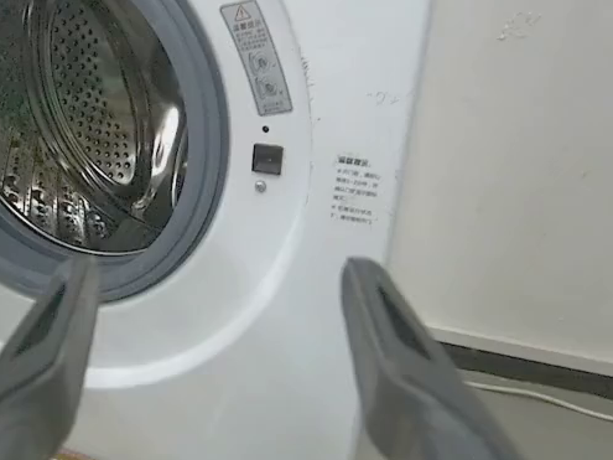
200 cm — is point column 491, row 238 closer than that to the camera?
Answer: yes
46 cm — is point column 612, row 194 closer than that to the camera?
Answer: no
100 cm — is point column 8, row 277 closer than that to the camera?
Answer: yes
